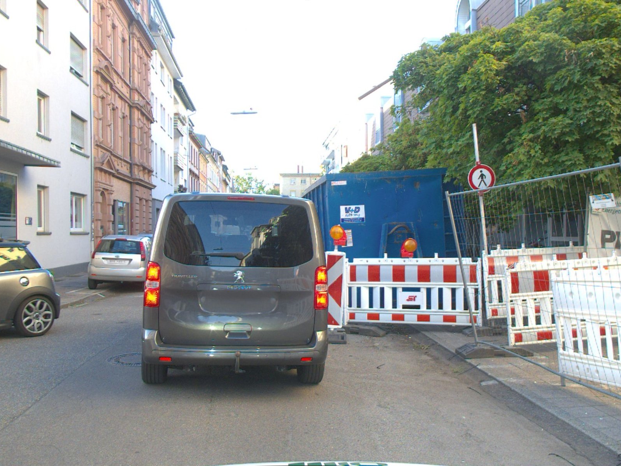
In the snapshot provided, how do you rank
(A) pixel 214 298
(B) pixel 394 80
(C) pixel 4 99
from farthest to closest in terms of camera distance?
(C) pixel 4 99 → (B) pixel 394 80 → (A) pixel 214 298

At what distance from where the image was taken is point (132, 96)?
107 feet

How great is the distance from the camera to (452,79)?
1032 cm

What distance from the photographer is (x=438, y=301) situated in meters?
11.6

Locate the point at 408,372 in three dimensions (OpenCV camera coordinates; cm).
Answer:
(113, 154, 725)

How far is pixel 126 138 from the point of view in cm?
3190

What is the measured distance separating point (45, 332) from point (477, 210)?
10397mm

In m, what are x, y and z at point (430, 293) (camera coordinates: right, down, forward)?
(2.16, 1.03, 11.28)

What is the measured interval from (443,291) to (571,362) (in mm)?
5403

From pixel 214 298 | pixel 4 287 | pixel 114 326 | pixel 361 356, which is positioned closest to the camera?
pixel 214 298

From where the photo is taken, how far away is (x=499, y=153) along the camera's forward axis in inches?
383

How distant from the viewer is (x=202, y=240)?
5828mm

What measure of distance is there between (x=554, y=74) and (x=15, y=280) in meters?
8.23

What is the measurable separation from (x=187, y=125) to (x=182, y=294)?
54.7m

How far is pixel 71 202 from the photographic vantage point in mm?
22502

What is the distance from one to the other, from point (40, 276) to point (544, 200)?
26.6 ft

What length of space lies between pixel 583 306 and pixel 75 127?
2145 cm

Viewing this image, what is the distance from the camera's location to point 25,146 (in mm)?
18157

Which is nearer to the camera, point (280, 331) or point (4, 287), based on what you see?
point (280, 331)

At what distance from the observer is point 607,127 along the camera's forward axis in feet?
27.6

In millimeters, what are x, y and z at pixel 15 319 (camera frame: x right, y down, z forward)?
(-4235, 1183, 8955)

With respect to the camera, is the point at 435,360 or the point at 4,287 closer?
the point at 435,360
